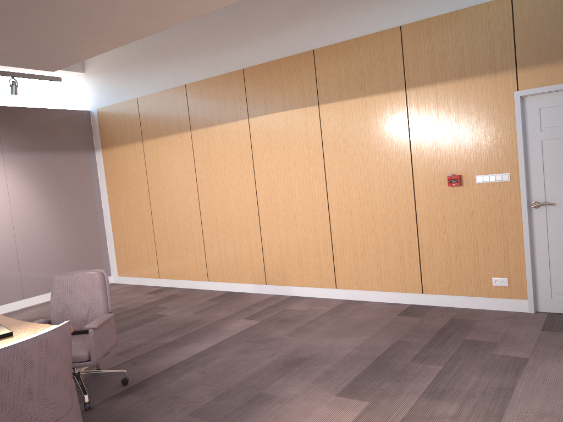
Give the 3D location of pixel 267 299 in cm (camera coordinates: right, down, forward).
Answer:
(-18, 116, 636)

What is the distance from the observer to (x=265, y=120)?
633cm

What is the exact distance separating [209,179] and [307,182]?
5.42ft

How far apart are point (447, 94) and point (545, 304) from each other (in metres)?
2.29

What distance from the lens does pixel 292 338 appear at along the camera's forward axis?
4769 millimetres

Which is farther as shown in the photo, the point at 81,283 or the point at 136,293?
the point at 136,293

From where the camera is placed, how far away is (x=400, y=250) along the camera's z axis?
548 cm

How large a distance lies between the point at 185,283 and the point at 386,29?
4.66 meters

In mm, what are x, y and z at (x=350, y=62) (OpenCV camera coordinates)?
(786, -1688, 5555)

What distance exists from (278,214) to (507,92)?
3033 millimetres

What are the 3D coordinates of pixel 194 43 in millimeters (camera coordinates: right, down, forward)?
(-1221, -2361, 6875)

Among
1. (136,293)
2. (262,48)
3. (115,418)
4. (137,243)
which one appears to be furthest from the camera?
(137,243)

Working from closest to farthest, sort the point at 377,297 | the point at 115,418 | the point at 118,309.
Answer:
the point at 115,418
the point at 377,297
the point at 118,309

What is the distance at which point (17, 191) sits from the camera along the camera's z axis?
7373 mm

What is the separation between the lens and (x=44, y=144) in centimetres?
774

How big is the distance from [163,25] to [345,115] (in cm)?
225

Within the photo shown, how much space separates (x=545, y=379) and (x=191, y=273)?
520cm

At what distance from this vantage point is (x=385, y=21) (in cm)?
528

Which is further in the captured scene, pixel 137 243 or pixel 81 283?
pixel 137 243

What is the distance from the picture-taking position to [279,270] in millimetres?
6494

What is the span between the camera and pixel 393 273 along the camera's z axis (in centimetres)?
557

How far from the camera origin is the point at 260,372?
4008 mm

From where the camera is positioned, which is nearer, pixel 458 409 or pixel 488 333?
pixel 458 409
